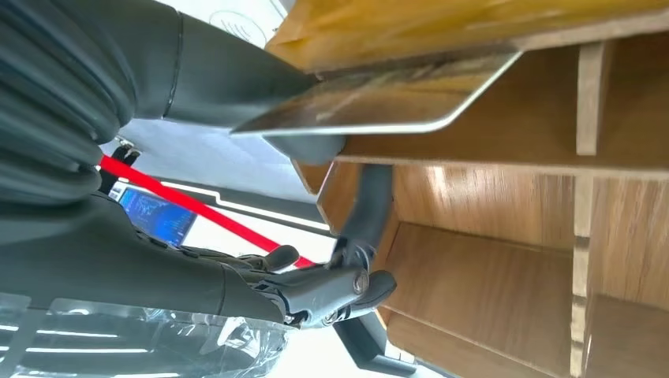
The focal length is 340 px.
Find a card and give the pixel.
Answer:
(379, 98)

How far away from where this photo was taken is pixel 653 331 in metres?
0.155

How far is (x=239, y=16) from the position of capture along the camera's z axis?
161 millimetres

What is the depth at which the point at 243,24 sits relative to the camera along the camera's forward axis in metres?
0.166

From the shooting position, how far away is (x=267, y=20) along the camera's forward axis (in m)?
0.157
